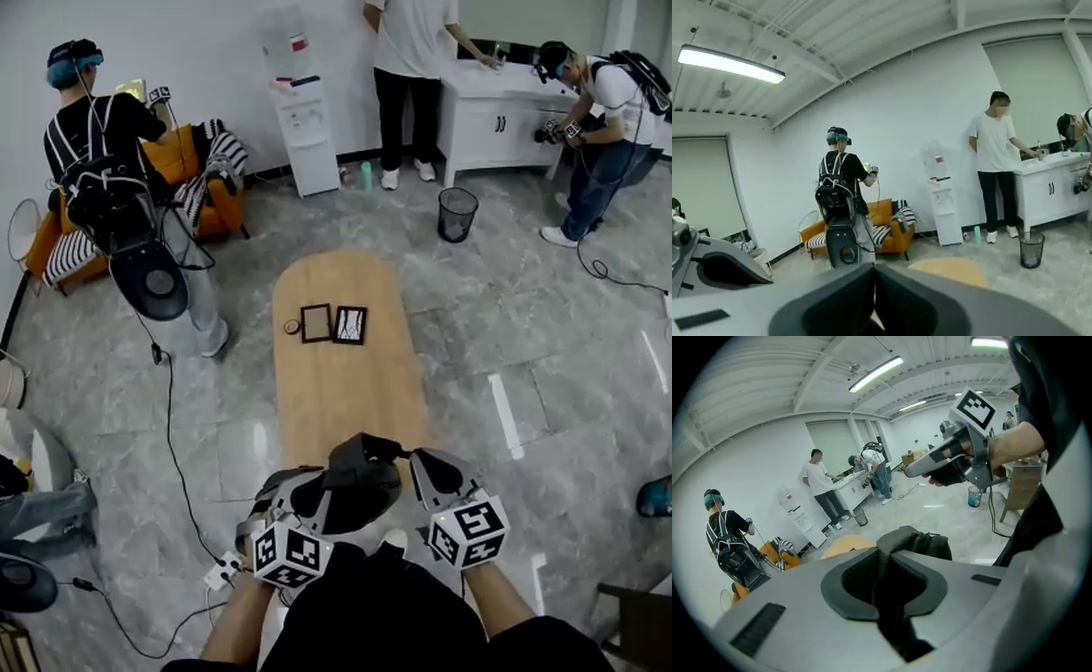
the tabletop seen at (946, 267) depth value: 0.81 metres
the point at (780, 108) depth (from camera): 2.69 metres
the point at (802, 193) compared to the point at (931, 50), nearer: the point at (931, 50)
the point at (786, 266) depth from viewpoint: 2.08 metres
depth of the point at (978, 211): 1.86 metres
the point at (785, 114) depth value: 2.72 metres
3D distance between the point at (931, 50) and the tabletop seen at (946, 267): 2.45 metres
